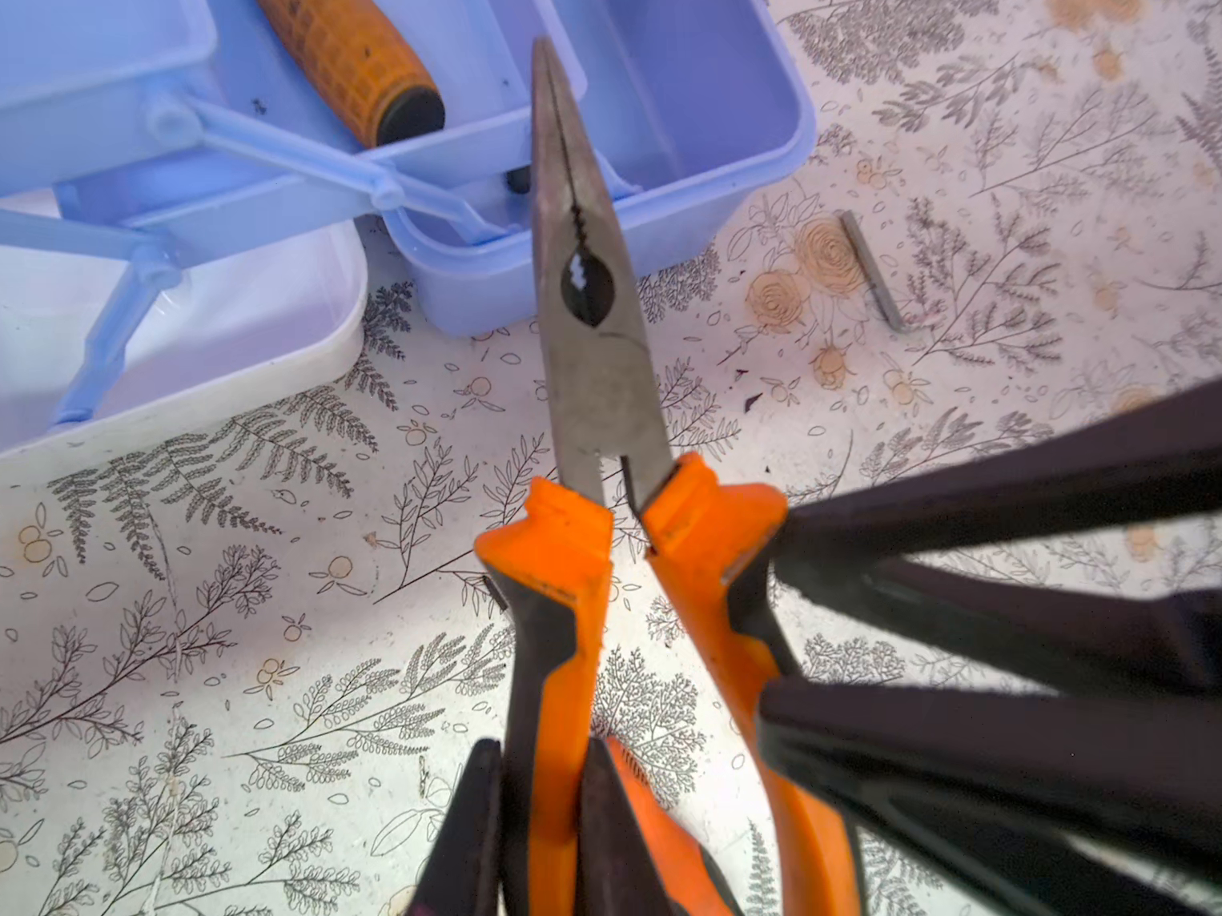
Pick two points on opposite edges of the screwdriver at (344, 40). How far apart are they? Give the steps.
Real size ≈ 2.5 cm
Opposite edges: (303, 71), (382, 13)
Size in pixels = √((382 − 303)² + (71 − 13)²) = 98 px
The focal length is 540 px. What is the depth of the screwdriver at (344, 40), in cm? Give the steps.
Distance from the camera = focal length × real size / size in pixels = 540 × 2.5 / 98 = 13.8 cm
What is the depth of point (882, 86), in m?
0.29
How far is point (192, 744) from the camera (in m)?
0.19
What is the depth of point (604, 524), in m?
0.08
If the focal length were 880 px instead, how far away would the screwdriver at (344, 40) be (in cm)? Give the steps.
Distance from the camera = focal length × real size / size in pixels = 880 × 2.5 / 98 = 22.4 cm
